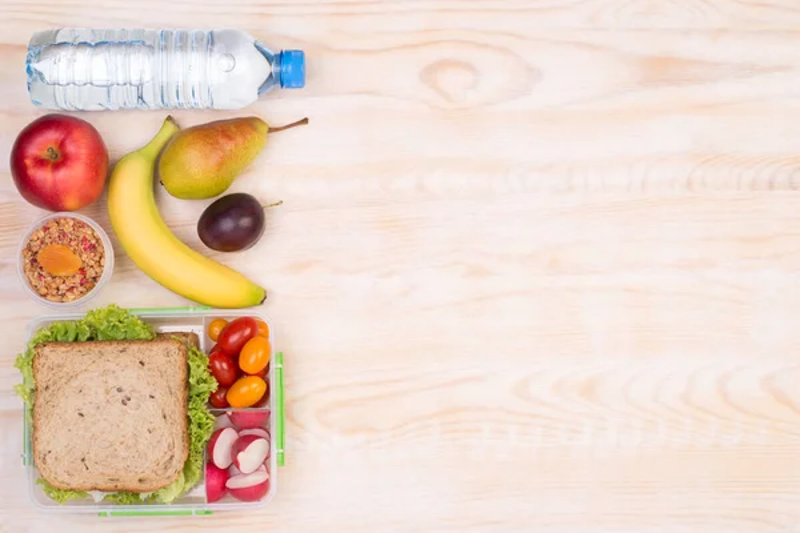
what depth is the yellow banana at
Use a full sentence.
=> The distance between the camera and the yellow banana comes out to 1037 millimetres.
Determine whether the plastic water bottle is positioned at a distance of less than 2000 millimetres from the camera.
=> Yes
The sandwich @ (115, 409) from the plastic water bottle @ (155, 68), distance? Use a full sentence.
=> The distance separating the sandwich @ (115, 409) and the plastic water bottle @ (155, 68) is roughly 265 millimetres.
I want to know how far the sandwich is from the camera. Use a full sentence.
=> The image puts the sandwich at a depth of 1016 millimetres.
how far away is the green pear from the camera in this shot
Use a full sentence.
=> The green pear lies at roughly 1022 millimetres from the camera.
